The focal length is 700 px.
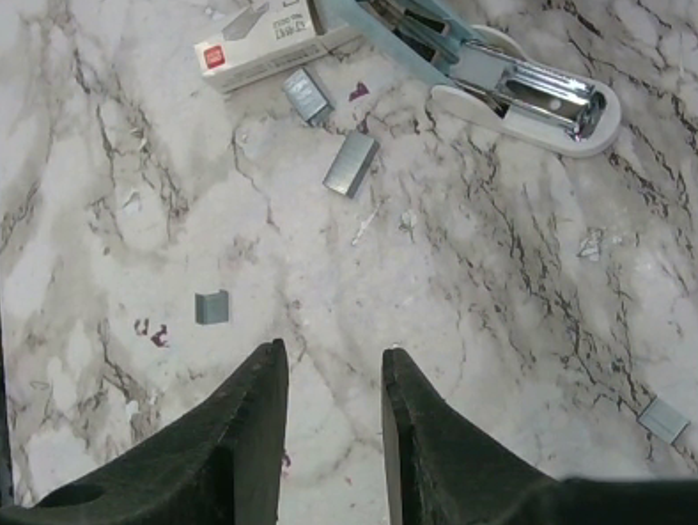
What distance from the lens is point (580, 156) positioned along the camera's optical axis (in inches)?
9.83

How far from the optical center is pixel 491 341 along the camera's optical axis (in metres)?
0.25

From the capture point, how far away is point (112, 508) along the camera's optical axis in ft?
0.22

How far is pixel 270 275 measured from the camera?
29.1 centimetres

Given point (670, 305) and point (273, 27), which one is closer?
point (670, 305)

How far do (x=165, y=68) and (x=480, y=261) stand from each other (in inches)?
7.35

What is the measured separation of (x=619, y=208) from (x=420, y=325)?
8.2cm

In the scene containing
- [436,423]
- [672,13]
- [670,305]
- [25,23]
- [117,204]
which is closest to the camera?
[436,423]

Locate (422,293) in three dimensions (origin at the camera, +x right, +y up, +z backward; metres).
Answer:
(0.028, -0.012, -0.262)

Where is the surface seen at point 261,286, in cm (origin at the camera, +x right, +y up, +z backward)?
(-3.6, -1.0, -29.1)

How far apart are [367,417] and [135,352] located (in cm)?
11.5

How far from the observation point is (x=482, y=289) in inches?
9.99

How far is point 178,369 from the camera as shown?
11.77 inches

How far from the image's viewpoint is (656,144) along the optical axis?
24.0cm

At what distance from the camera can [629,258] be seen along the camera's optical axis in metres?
0.24

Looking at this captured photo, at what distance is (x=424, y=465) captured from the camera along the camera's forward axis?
0.08 metres

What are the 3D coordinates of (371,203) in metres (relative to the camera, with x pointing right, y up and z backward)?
(0.009, 0.024, -0.279)

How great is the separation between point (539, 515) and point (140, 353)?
0.966 ft

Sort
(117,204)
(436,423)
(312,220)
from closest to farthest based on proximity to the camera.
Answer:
(436,423) < (312,220) < (117,204)

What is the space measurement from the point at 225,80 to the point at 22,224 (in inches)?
5.39

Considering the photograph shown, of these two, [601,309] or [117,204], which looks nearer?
[601,309]

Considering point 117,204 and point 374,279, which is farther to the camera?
point 117,204
